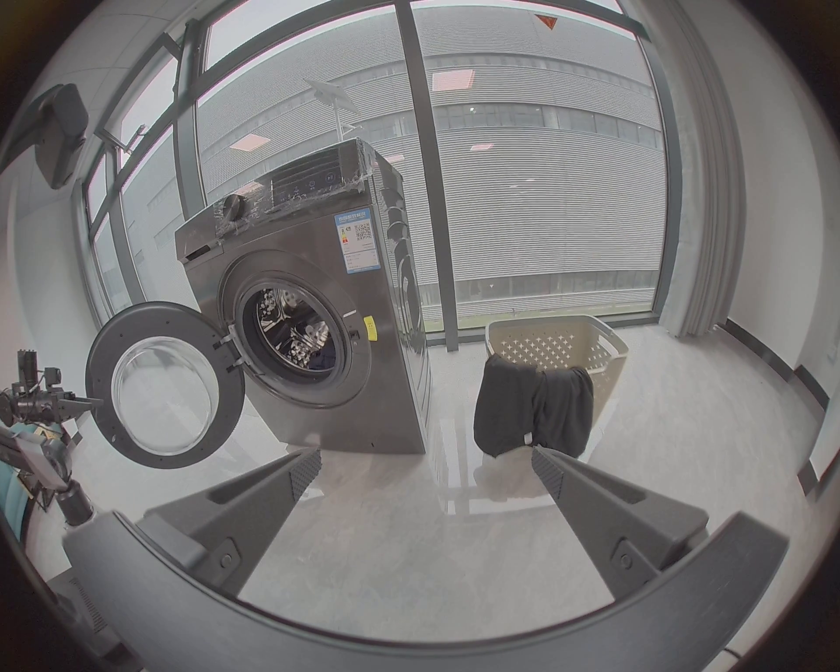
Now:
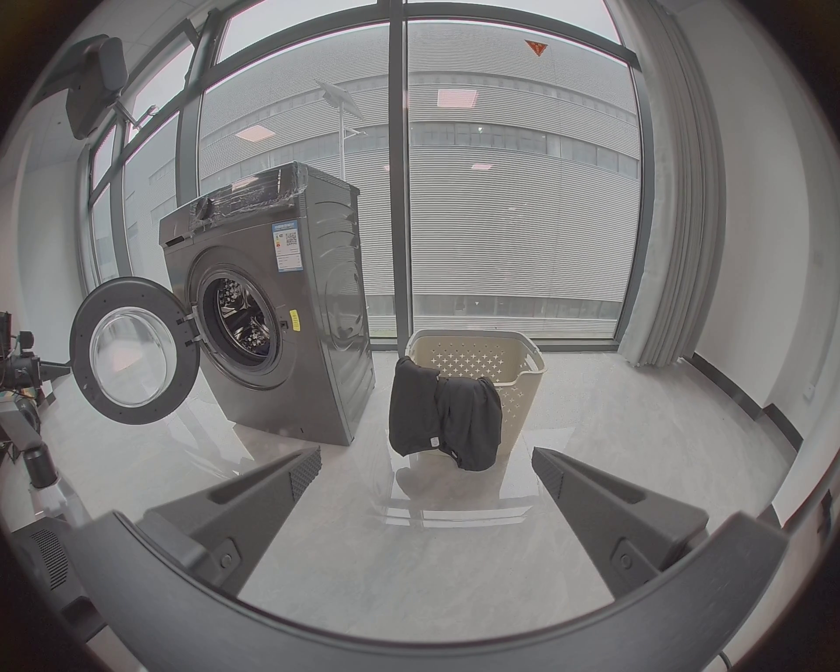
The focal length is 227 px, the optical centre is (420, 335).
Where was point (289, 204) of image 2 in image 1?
[358, 189]
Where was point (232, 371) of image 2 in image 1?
[288, 392]
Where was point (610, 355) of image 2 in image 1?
[651, 327]
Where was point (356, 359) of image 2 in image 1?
[421, 359]
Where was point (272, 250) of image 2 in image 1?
[337, 247]
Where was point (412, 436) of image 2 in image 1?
[505, 436]
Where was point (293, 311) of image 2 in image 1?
[368, 318]
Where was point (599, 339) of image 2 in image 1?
[639, 312]
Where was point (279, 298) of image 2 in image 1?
[348, 304]
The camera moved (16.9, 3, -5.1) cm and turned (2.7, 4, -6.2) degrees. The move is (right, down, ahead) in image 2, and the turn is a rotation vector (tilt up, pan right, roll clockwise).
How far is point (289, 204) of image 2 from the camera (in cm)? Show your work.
Match in image 1: (358, 189)
Lens distortion: too large to triangulate
Depth by eye: about 38.7 cm
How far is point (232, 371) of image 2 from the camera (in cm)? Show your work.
Match in image 1: (288, 392)
Lens distortion: too large to triangulate
Depth by eye: about 62.2 cm
